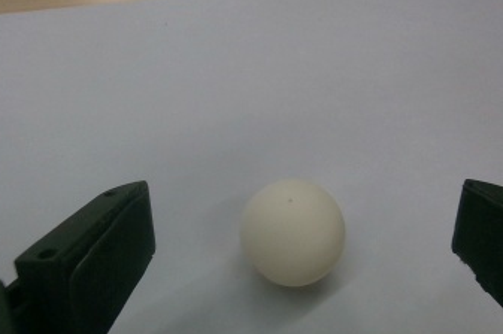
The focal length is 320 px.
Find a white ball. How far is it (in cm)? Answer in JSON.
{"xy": [293, 222], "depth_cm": 10.6}
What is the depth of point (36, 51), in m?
0.21
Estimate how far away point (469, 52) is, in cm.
28.3
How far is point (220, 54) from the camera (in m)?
0.23
